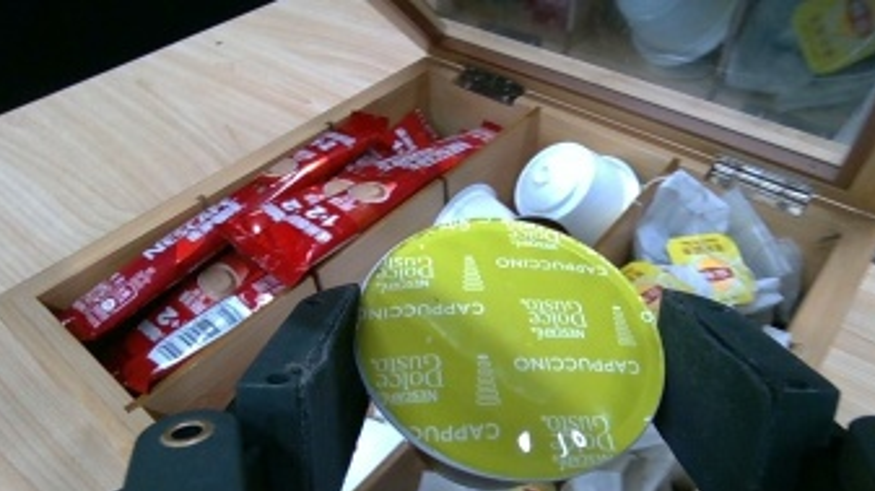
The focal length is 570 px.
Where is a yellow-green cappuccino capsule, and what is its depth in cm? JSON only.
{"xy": [507, 346], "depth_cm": 8.2}
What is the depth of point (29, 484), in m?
0.226
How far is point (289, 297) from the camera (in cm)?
19.2
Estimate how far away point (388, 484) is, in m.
0.151
